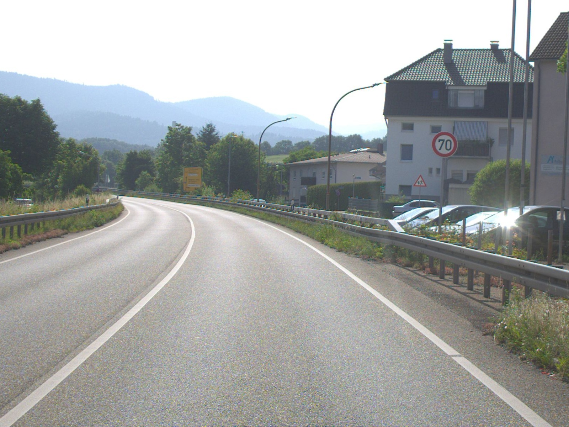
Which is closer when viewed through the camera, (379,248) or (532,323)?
(532,323)

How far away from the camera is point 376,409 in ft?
28.7

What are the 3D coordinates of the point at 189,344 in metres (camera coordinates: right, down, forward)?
(-0.95, 1.32, 12.29)

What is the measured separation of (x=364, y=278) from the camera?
21863mm

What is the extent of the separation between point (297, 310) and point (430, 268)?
9610 millimetres

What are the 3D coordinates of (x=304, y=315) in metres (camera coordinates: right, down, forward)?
(0.25, 1.27, 15.31)

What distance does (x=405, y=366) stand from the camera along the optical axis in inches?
425

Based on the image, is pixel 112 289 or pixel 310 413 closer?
pixel 310 413

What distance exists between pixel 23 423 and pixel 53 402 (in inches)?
31.2

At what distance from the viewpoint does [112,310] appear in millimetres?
15621

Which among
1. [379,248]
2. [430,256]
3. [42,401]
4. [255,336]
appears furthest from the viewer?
[379,248]

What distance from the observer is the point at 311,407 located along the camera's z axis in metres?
8.72

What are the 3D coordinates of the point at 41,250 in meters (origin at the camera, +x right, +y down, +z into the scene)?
(-6.21, 0.93, 31.17)

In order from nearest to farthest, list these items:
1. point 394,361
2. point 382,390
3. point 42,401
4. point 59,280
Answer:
1. point 42,401
2. point 382,390
3. point 394,361
4. point 59,280

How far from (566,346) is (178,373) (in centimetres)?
336

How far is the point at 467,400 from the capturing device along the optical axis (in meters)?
9.04

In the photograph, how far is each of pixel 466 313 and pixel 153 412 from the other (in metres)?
8.02

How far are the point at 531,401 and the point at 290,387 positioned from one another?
6.19 ft

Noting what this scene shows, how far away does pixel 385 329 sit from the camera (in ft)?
45.6

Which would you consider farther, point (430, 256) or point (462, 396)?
point (430, 256)

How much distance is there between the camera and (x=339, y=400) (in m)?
8.97

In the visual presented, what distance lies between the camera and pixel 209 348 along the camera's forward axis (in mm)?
11940

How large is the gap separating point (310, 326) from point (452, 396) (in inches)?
194
